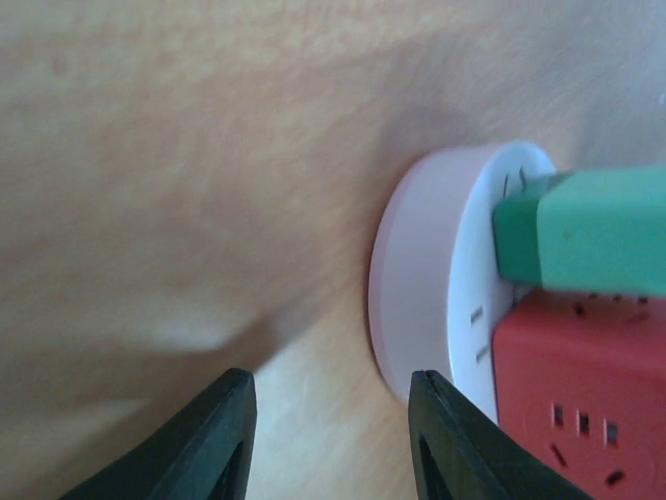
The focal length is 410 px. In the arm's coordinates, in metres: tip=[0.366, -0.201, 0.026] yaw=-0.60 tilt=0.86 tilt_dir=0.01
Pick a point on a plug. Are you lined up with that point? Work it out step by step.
Plug: pixel (579, 358)
Spot straight below the gripper: (287, 373)
Gap right in the picture ≈ 0.055 m
Gap up in the picture ≈ 0.005 m
Picture right, in the arm's axes = (cos(yaw), sin(yaw)) = (cos(-0.60), sin(-0.60)) = (0.825, -0.565)
Picture up, in the arm's axes = (-sin(yaw), cos(yaw)) = (0.565, 0.825)
Move = gap right × picture right + gap up × picture up = 0.055 × (0.825, -0.565) + 0.005 × (0.565, 0.825) = (0.048, -0.027) m
Goal = tip + move = (0.366, -0.201) + (0.048, -0.027) = (0.414, -0.228) m
Distance to move = √(0.048² + (-0.027)²) = 0.055 m
Lined up (within 0.02 m)? 0.055 ≥ 0.02, so no
